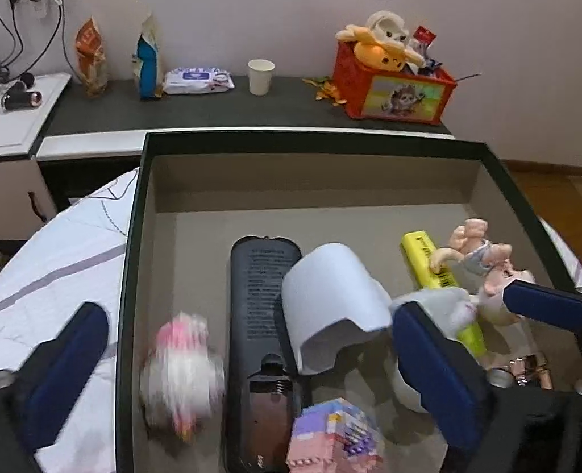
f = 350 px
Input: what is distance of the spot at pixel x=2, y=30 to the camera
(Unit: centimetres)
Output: around 63.9 cm
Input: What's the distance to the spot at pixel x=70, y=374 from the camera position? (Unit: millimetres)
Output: around 75 mm
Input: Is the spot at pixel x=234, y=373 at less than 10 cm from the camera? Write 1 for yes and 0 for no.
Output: 0
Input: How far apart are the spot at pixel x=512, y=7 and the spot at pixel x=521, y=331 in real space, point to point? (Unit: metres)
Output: around 1.349 m
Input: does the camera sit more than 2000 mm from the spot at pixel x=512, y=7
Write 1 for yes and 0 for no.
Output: 0
